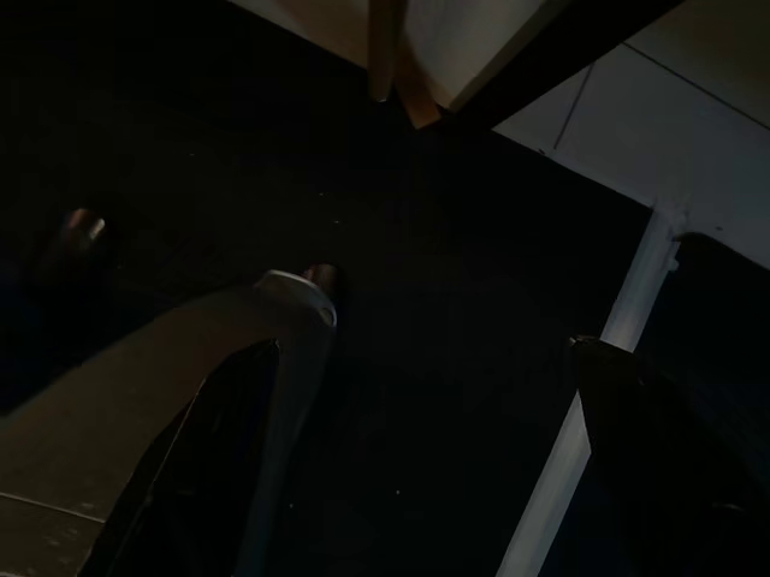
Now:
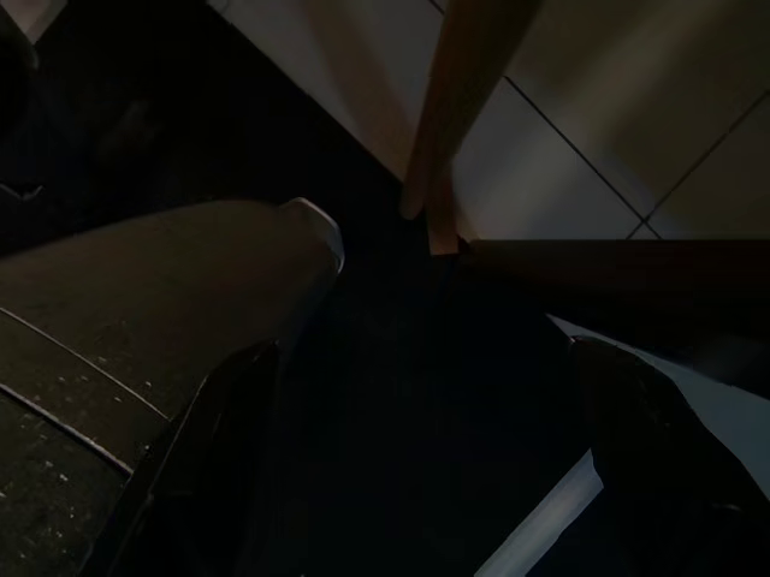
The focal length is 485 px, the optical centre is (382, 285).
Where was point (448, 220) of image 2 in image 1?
[420, 90]
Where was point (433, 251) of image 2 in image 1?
[417, 125]
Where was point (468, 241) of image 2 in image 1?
[446, 106]
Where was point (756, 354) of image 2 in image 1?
on the gripper
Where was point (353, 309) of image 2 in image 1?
[359, 206]
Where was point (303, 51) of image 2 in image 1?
out of view
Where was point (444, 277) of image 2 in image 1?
[435, 147]
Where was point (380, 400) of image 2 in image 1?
[415, 286]
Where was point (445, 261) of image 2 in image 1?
[431, 131]
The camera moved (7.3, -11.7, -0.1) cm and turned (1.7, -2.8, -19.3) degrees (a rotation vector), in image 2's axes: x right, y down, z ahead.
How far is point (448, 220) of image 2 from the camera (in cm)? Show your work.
In image 1: (420, 90)
Lens distortion: small
Corrected for the turn = (420, 90) rotated by (-1.7, 2.8, 19.3) degrees = (503, 132)
Disparity in y = 132 - 220 = -88 px
Pixels from centre = 132 - 285 = -153 px
Depth = (focal length * move down - pixels from centre * move ahead) / disparity = (485 * (-11.7) - (-153) * (-0.1)) / (-88) = (-5674.5 - 15.3) / (-88) = -5689.8 / (-88) = 64.7 cm
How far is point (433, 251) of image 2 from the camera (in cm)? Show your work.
In image 1: (417, 125)
Lens distortion: small
Corrected for the turn = (417, 125) rotated by (-1.7, 2.8, 19.3) degrees = (489, 164)
Disparity in y = 164 - 251 = -87 px
Pixels from centre = 164 - 285 = -121 px
Depth = (focal length * move down - pixels from centre * move ahead) / disparity = (485 * (-11.7) - (-121) * (-0.1)) / (-87) = (-5674.5 - 12.1) / (-87) = -5686.6 / (-87) = 65.4 cm
